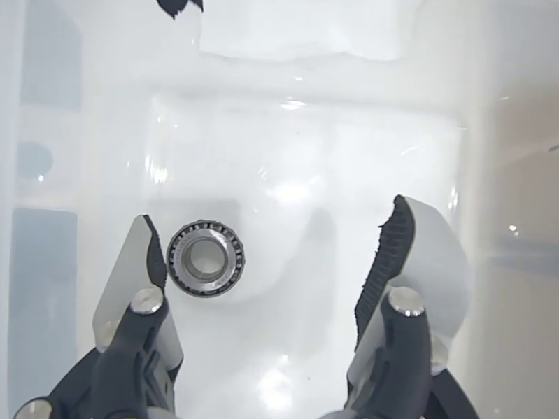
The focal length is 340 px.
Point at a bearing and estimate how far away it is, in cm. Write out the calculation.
Position in the image: (207, 257)
Edge pixels: (205, 221), (205, 297)
Size in the image = 297 − 221 = 76 px
True size ≈ 3.9 cm
Depth = focal length × true size ÷ size in the image = 340 × 3.9 ÷ 76 = 17.4 cm
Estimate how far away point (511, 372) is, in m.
0.159
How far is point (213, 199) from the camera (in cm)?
17.8
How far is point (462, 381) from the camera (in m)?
0.183
